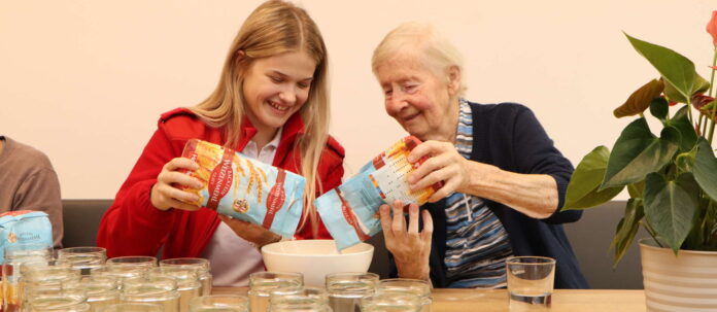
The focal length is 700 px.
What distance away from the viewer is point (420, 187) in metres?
1.13

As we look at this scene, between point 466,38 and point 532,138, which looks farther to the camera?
point 466,38

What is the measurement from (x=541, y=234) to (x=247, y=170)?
81 centimetres

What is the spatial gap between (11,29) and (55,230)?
0.80 meters

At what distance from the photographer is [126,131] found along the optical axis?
2309 mm

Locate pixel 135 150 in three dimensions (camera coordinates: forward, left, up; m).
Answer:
(2.32, 0.73, 0.02)

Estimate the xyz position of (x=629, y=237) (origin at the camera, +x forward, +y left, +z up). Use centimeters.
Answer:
(94, -36, -11)

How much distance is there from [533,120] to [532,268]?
0.74m

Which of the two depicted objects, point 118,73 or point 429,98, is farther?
point 118,73

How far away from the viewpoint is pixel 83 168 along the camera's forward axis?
2.33 m

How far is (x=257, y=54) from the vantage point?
1586 mm

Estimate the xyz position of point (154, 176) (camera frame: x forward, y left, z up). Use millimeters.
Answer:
(1548, 449, -45)

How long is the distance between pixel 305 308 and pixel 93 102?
1783 mm

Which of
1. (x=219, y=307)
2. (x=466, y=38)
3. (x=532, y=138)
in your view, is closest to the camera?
(x=219, y=307)

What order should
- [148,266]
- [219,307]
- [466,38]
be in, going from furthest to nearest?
[466,38]
[148,266]
[219,307]

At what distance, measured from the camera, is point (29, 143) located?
233 cm

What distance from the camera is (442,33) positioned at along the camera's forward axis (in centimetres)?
173

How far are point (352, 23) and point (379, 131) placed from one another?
1.17 feet

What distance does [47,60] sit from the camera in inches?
91.3

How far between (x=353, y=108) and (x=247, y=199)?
3.82 ft

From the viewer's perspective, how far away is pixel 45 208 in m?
1.95

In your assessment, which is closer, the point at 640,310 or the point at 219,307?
the point at 219,307

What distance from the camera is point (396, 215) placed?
1.20 metres
